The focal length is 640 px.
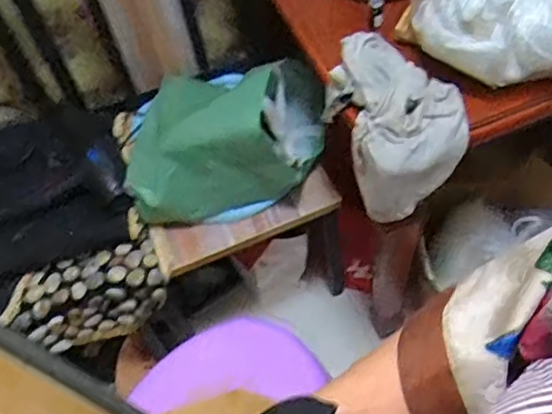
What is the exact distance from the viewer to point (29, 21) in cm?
116.7

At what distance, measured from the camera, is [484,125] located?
864 mm

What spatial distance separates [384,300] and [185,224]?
60.6cm

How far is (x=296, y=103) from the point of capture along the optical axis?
1.255 metres

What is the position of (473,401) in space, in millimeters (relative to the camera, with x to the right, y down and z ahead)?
(106, 105, 334)

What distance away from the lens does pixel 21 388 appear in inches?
18.84

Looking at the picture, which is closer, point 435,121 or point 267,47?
point 435,121

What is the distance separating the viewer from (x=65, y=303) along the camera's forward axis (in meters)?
1.143

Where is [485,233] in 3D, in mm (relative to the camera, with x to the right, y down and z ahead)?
(405, 52, 1193)

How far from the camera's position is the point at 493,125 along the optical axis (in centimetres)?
87.1

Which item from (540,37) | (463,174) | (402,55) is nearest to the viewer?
(540,37)

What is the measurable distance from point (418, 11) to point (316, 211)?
445 mm

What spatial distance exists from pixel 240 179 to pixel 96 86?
547 mm

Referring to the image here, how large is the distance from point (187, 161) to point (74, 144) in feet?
0.847

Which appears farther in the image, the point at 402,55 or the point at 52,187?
the point at 52,187

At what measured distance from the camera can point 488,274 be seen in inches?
14.42

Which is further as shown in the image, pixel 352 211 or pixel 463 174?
pixel 352 211

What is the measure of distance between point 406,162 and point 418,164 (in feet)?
0.059

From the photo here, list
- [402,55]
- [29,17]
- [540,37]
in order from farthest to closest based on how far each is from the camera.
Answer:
[29,17]
[402,55]
[540,37]

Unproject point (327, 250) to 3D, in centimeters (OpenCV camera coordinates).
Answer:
(12.4, 10.2, 149.5)

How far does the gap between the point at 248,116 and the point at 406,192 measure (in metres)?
0.294

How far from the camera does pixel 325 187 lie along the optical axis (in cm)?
120.4

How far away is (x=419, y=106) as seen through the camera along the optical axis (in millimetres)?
859
